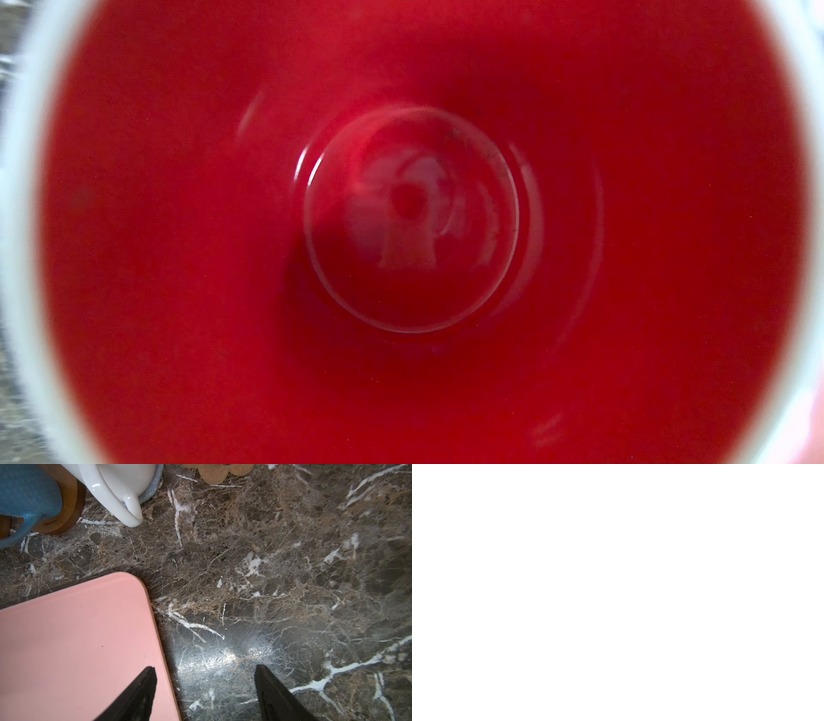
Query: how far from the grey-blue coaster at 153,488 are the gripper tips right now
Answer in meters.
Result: 0.207
